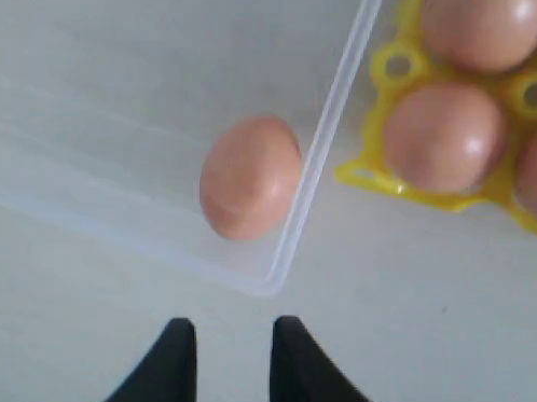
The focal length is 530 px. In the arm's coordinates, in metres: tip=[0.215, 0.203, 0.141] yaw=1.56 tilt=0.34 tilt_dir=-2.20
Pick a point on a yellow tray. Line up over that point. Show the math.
Yellow tray: pixel (365, 176)
Going straight down, the gripper lands at: (309, 236)
Error right in the picture ~ 0.025 m
Error up in the picture ~ 0.032 m
Picture right, in the arm's axes = (cos(yaw), sin(yaw)) = (cos(1.56), sin(1.56)) = (0.011, 1.000)
Picture up, in the arm's axes = (-sin(yaw), cos(yaw)) = (-1.000, 0.011)
Move = error right * picture right + error up * picture up = 0.025 * (0.011, 1.000) + 0.032 * (-1.000, 0.011) = (-0.032, 0.025) m
New position = tip + move = (0.215, 0.203) + (-0.032, 0.025) = (0.183, 0.228) m
Length of the move = sqrt((-0.032)**2 + 0.025**2) = 0.041 m
Lined up to begin with (within 0.02 m)? 0.041 >= 0.02, so no
